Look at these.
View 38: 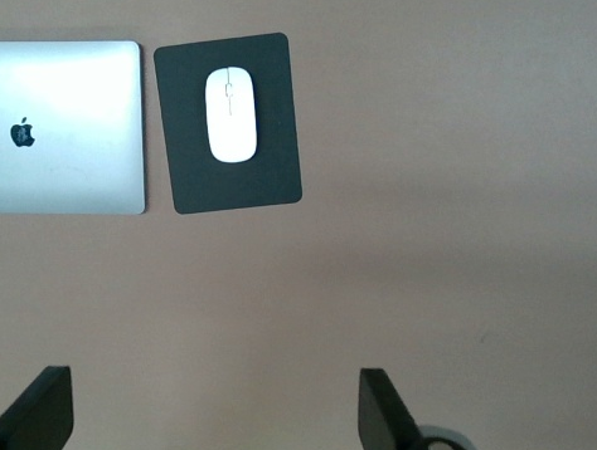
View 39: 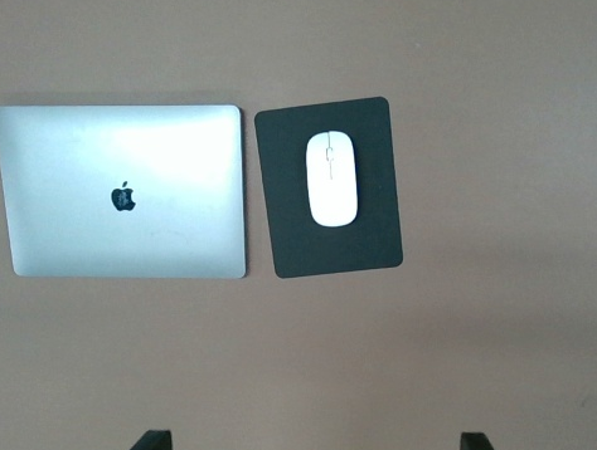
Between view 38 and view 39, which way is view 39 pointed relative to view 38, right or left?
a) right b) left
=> b
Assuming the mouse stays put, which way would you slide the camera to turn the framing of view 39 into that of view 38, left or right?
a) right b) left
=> a
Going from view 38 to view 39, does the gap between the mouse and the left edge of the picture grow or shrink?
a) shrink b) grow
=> b
